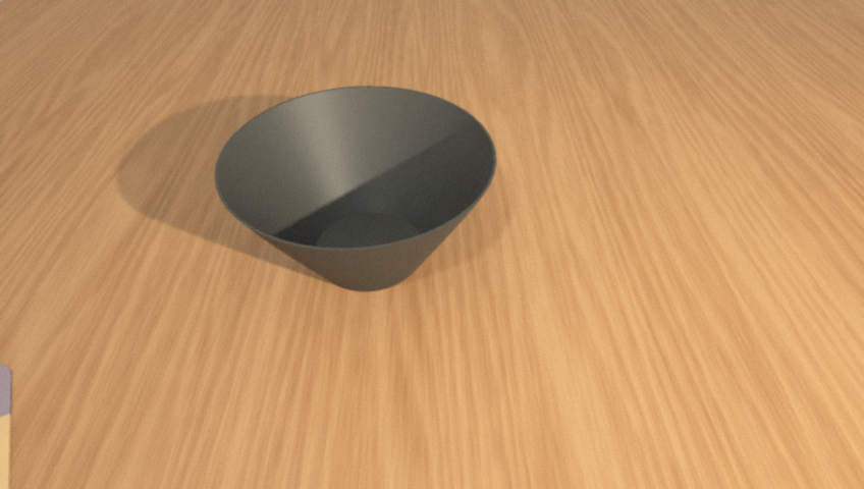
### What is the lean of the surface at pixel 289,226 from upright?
29°.

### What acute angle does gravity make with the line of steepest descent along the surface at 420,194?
29°.

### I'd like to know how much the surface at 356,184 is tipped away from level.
60°.

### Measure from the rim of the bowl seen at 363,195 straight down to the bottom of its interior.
2.2 inches.

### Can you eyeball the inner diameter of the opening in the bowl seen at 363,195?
4.5 inches.

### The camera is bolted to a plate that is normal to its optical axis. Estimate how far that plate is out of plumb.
44°.

